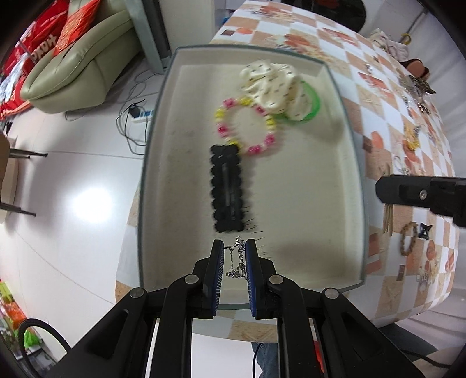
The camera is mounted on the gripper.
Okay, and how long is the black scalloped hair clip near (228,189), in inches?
About 3.2 inches.
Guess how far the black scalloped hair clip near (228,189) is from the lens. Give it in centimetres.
About 16.4 centimetres.
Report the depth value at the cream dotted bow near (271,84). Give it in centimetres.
About 14.4 centimetres.
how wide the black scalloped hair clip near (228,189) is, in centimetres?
About 2.9 centimetres.
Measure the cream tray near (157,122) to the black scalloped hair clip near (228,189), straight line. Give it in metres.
About 0.098 metres.
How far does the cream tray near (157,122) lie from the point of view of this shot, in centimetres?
About 15.5 centimetres.
